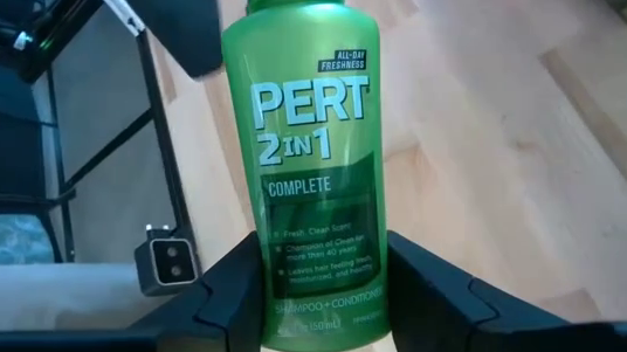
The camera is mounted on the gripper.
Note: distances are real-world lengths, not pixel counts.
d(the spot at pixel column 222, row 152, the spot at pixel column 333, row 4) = 299 mm.
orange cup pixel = Not in view.
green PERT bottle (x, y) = column 311, row 154
